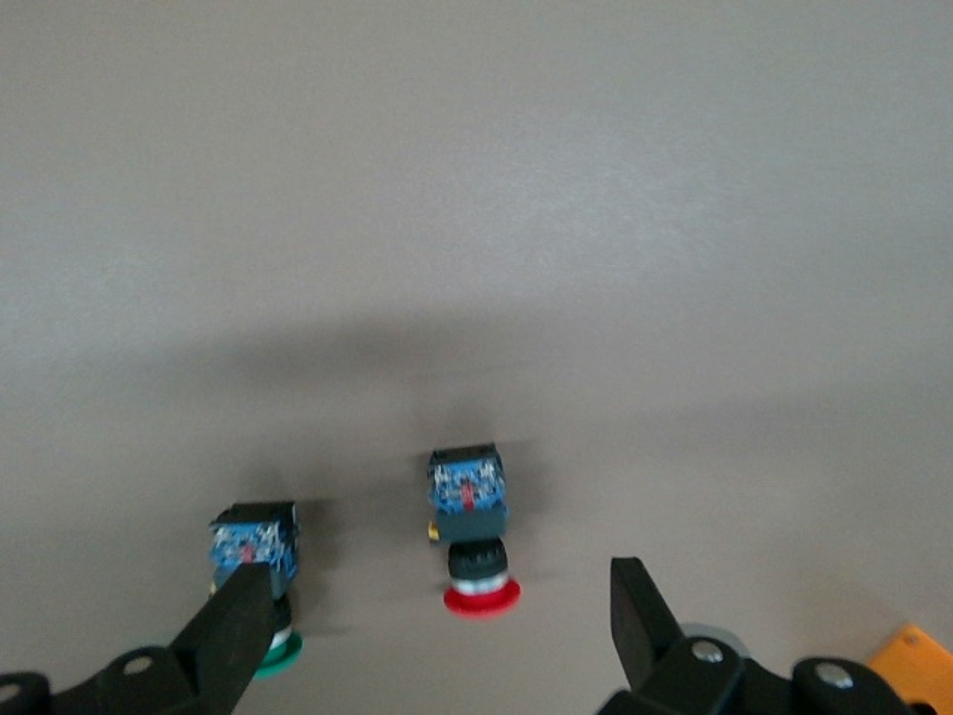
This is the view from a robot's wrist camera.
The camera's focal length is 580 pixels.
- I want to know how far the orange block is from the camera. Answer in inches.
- 11.5 inches from the camera.
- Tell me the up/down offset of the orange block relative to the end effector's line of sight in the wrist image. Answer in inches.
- Jog 4.3 inches down.
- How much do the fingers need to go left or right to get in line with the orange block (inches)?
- It's 9.2 inches right.
